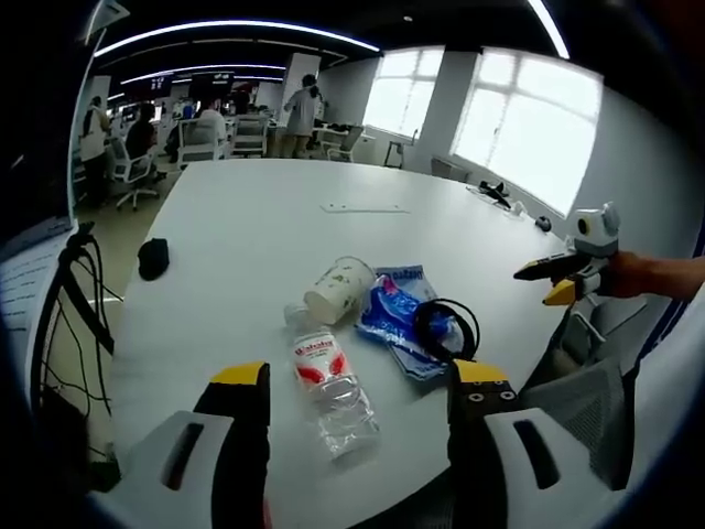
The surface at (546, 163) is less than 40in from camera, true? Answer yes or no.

No

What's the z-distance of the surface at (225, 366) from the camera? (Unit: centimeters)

Around 20.9cm.

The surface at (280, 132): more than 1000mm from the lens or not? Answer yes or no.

Yes

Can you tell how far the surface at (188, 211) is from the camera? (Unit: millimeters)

I'd say 446mm.

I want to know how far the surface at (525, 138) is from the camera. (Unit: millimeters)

Looks like 1891mm.

